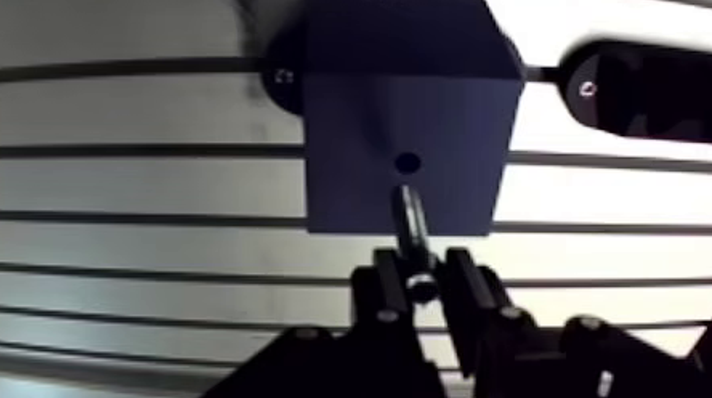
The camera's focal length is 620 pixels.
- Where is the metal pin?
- Between the gripper's fingers
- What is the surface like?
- Pale, with dark parallel lines
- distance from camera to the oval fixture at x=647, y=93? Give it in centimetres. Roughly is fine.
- The oval fixture at x=647, y=93 is at a depth of 25 cm.
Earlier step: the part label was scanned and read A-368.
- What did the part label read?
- A-368
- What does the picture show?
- A black gripper holds a shiny metal pin near a dark blue block with a round hole, over a pale surface with dark parallel lines.
